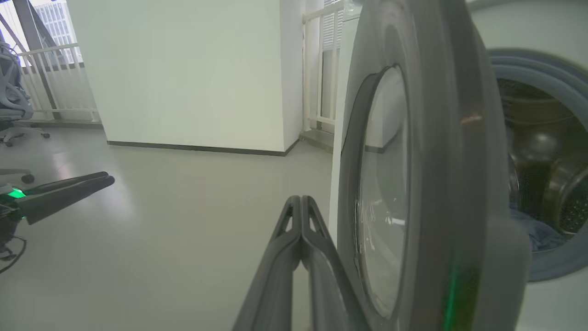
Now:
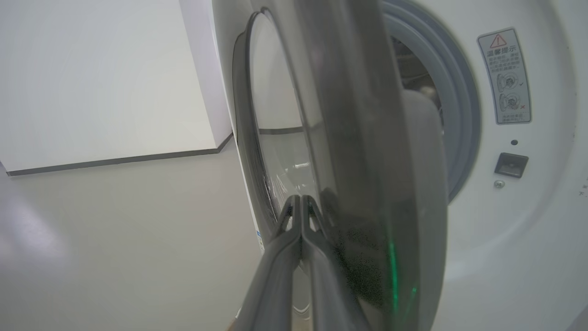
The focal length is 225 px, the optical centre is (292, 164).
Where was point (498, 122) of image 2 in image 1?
out of view
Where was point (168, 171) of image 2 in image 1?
[239, 166]
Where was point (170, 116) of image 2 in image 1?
[249, 117]
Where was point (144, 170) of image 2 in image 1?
[218, 160]
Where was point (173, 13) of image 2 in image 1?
[272, 25]
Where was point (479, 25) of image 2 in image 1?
out of view
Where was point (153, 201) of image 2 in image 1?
[226, 191]
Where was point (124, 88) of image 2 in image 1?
[216, 86]
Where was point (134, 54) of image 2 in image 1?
[231, 58]
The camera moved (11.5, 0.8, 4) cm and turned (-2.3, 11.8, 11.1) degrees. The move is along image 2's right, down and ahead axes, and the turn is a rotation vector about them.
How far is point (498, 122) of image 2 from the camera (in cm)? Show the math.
Same point in image 1: out of view, so can't triangulate
Depth by eye ≈ 19.6 cm
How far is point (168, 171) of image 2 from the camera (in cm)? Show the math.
Same point in image 1: (239, 166)
Lens distortion: small
Without the rotation = (239, 166) rotated by (2.3, -11.8, -11.1) degrees = (188, 172)
Shift in x = 188 - 168 = 20 px
Pixels from centre = 188 - 292 = -104 px
Depth = (focal length · move right - pixels from centre · move ahead) / shift = (225 · 11.5 - (-104) · 4) / 20 = (2587.5 - (-416)) / 20 = 3003.5 / 20 = 150.2 cm
